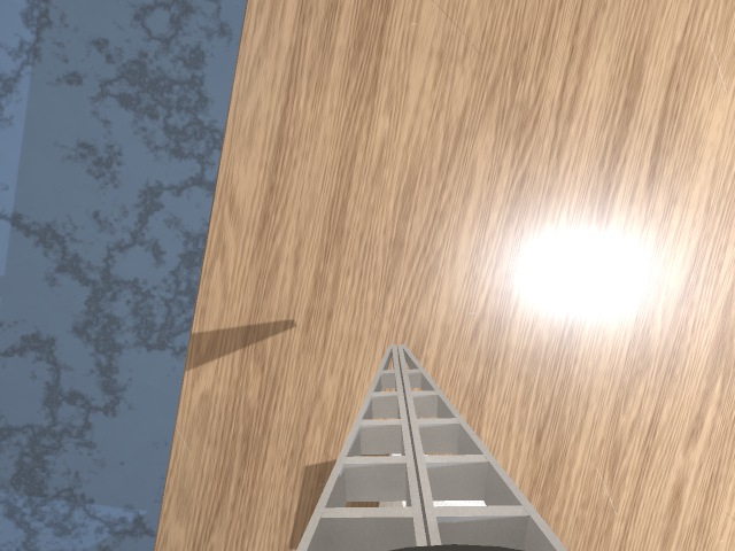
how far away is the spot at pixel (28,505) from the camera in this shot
86.9 centimeters

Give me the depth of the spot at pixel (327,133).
20.3 centimeters

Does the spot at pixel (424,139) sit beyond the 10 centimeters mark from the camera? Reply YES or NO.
YES

